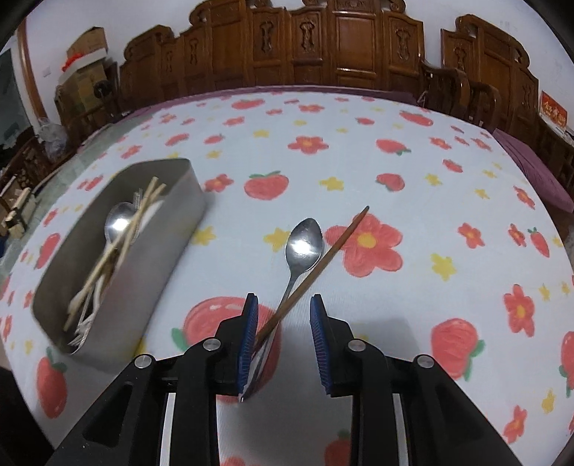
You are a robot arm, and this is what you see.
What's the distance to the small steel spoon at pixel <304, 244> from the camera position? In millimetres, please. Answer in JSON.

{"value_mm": 171}

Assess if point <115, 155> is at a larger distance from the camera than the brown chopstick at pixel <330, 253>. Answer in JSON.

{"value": true}

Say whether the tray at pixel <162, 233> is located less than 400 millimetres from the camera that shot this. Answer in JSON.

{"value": true}

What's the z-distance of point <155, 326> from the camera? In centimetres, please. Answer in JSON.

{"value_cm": 14.9}

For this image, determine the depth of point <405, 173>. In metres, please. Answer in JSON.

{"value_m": 0.253}

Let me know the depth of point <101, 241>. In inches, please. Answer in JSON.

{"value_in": 8.0}

